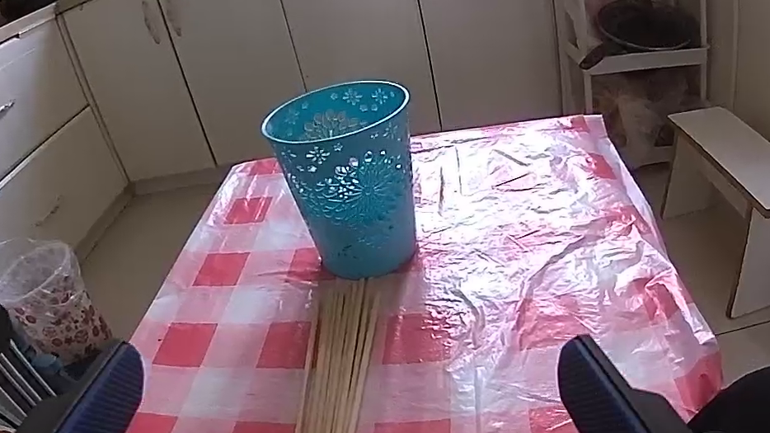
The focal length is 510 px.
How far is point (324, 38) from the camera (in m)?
1.358
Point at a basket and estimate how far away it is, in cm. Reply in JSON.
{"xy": [351, 176], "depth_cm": 41.6}
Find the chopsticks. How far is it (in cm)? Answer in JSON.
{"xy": [338, 375], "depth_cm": 38.7}
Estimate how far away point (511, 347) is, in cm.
36.8
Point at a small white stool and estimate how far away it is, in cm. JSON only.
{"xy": [745, 186], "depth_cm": 67.0}
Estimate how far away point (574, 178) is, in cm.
53.6
